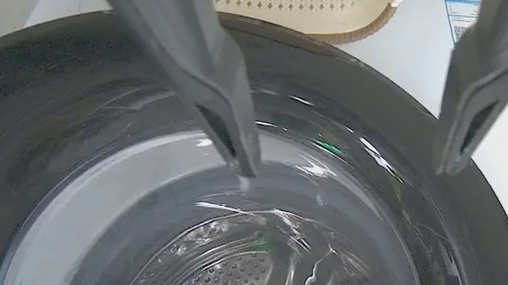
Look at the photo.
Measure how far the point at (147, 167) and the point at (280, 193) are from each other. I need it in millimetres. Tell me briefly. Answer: Looks like 133 mm.
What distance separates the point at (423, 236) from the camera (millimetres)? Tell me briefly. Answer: About 371 mm.
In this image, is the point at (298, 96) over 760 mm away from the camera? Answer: No.
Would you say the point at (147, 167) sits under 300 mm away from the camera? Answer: No.
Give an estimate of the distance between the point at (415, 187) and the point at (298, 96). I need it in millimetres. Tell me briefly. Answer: 144 mm or so.
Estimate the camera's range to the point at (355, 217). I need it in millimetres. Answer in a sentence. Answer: The depth is 425 mm.
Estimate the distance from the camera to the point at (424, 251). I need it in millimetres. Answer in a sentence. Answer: That's 369 mm.
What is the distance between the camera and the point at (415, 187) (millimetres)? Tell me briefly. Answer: Roughly 383 mm.
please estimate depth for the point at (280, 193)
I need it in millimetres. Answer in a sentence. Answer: It's about 455 mm away.
